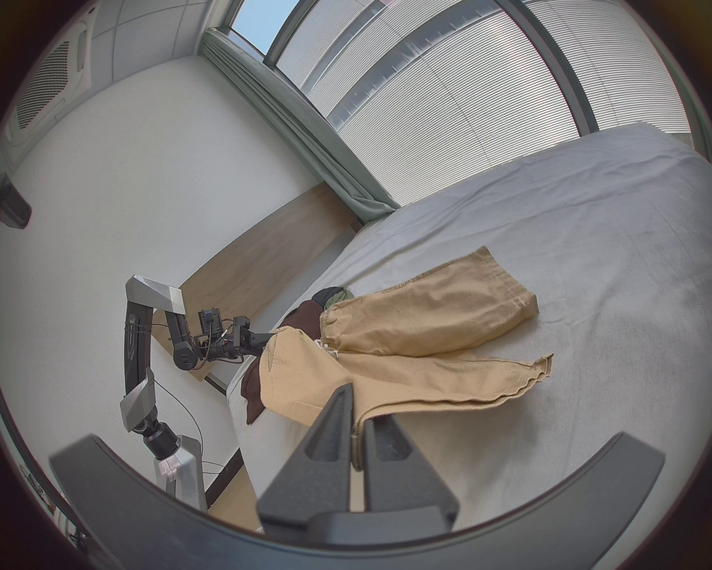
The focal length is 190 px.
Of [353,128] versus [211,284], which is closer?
[211,284]

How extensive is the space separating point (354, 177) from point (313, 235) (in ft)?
1.595

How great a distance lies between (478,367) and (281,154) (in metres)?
1.612

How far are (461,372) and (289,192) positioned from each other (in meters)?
1.377

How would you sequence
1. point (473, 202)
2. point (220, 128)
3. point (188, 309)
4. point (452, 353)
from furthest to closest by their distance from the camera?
point (220, 128) > point (188, 309) > point (473, 202) > point (452, 353)

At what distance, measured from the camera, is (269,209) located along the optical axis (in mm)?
1113

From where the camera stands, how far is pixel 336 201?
4.567 feet

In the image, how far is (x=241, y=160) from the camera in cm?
101.6

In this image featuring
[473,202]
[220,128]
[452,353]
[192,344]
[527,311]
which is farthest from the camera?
[220,128]

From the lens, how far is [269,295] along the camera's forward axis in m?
1.012

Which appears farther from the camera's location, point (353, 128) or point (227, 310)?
point (353, 128)

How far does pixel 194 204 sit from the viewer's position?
83.8 cm

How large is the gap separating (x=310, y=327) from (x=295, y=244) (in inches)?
28.50

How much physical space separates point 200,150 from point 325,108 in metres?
0.882

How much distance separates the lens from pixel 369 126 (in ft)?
3.306

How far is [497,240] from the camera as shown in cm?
37.0

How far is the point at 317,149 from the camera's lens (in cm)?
112.5

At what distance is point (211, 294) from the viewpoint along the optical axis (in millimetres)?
837

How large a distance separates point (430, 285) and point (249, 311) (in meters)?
0.909

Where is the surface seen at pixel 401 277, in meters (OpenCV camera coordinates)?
(0.131, -0.024, 0.527)

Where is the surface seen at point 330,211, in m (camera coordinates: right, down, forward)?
(-0.177, -0.543, 1.352)

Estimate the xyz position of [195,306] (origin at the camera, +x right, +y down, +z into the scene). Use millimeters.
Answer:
(-784, 101, 779)

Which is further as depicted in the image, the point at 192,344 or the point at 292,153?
the point at 292,153
